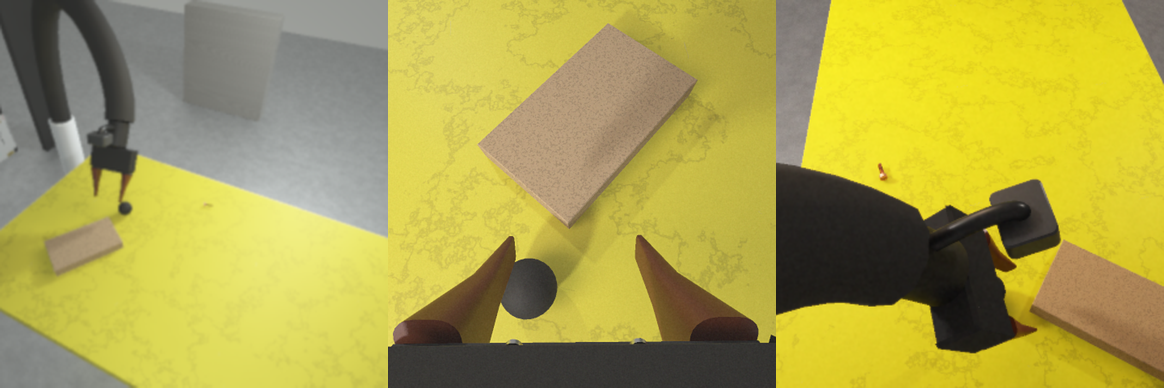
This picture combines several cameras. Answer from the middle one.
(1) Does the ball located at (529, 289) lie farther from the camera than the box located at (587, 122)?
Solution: No.
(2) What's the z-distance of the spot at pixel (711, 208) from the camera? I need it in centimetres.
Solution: 23.0 cm.
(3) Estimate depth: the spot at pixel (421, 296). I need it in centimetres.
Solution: 21.0 cm.
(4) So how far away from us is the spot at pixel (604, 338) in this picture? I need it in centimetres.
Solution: 20.1 cm.
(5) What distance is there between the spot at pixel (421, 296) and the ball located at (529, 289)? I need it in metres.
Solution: 0.098 m.
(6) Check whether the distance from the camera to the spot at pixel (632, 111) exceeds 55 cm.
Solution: No.
